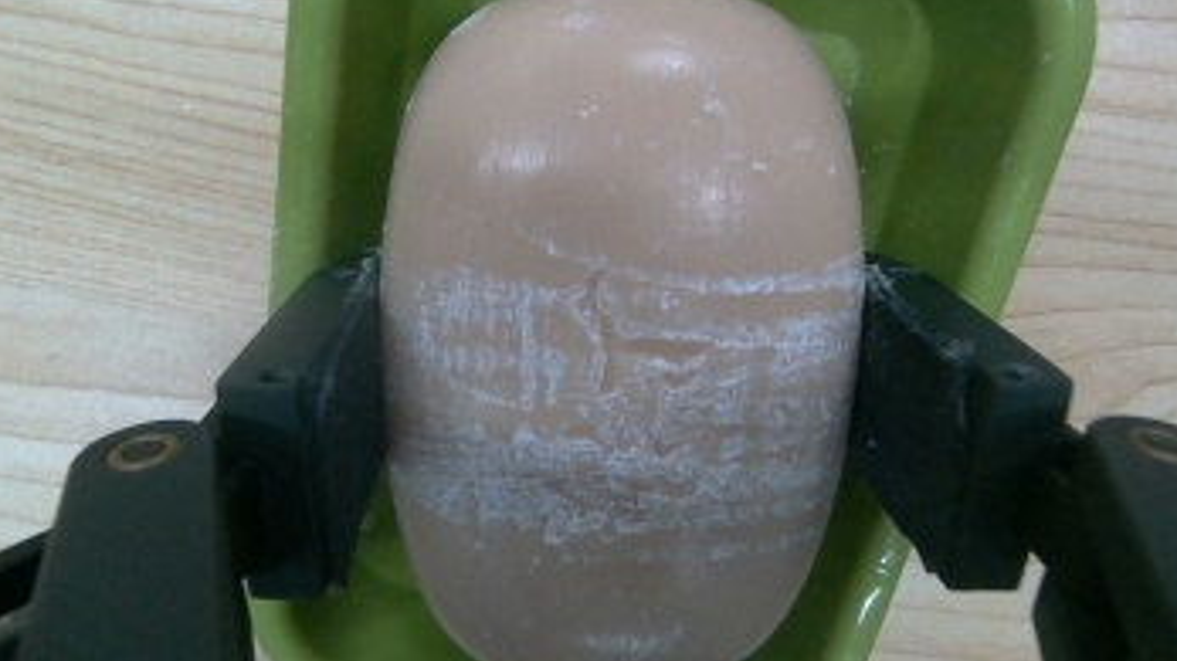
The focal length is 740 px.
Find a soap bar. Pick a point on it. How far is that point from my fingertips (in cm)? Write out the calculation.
Where the fingertips would meet: at (626, 323), depth ≈ 11.2 cm
Soap bar: at (622, 289), depth ≈ 7.2 cm
Ahead = object depth − fingertip depth = 7.2 − 11.2 = -4.0 cm
Right of the fingertips ≈ -0.4 cm
Down from the fingertips ≈ -0.6 cm
Total distance = √(ahead² + right² + down²) = √((-4.0)² + (-0.4)² + (-0.6)²) = 4.1 cm
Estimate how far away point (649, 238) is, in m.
0.070
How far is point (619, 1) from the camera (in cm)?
7.1
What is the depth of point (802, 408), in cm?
7.8
